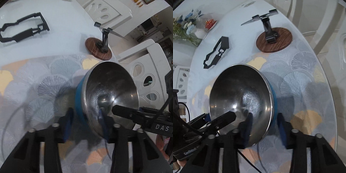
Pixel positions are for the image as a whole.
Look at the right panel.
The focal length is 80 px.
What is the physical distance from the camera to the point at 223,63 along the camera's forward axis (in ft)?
0.822

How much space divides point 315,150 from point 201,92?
0.378 m

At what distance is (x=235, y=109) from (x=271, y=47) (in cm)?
14.8

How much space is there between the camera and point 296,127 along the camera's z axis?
110mm

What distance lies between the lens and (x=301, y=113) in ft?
0.368

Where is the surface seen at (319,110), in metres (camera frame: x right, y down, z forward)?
(0.094, 0.035, 0.098)

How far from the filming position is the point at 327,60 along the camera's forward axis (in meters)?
0.153

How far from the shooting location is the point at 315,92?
0.353ft

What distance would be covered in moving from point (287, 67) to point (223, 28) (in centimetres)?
45.4

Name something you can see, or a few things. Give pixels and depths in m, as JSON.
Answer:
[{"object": "blue bowl", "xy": [241, 101], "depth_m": 0.148}]

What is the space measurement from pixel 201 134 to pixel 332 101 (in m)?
0.205

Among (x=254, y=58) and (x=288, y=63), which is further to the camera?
(x=254, y=58)

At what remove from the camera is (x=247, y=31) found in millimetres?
236

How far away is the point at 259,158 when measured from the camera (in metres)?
0.126

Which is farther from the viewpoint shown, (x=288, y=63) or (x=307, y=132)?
(x=288, y=63)

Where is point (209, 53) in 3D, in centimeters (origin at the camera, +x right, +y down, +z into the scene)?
(-26.9, -18.5, 35.1)

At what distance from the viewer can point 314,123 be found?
9.8cm

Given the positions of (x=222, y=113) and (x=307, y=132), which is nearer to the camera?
(x=307, y=132)
